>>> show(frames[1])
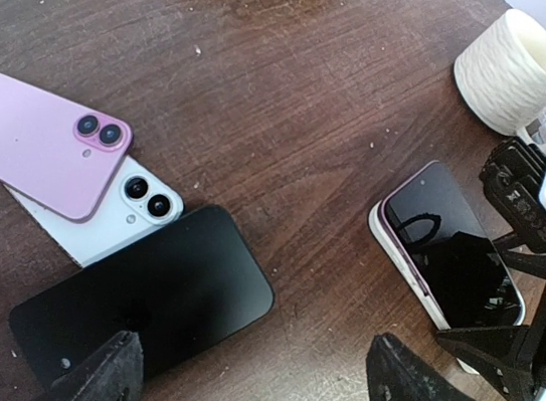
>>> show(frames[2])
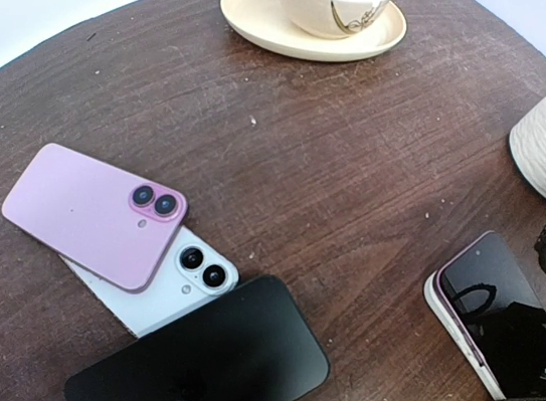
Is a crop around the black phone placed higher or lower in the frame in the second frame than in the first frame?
lower
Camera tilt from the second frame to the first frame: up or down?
down
